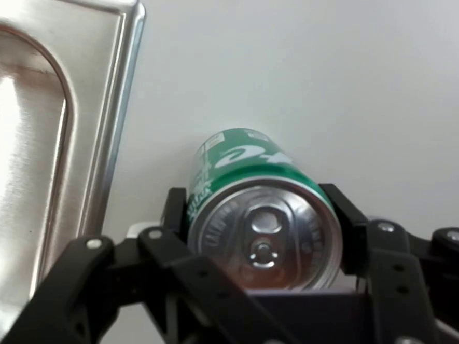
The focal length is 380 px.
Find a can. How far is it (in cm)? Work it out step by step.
Position in the image: (262, 218)
Endpoints: (188, 208), (333, 209)
Apparent size = sqrt((333 - 188)^2 + (209 - 208)^2) = 145 px
Physical size ≈ 5.2 cm
Distance = focal length * physical size / apparent size = 380 * 5.2 / 145 = 13.6 cm
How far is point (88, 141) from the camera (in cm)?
22.9
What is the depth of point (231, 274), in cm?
14.2
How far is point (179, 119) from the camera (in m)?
0.234
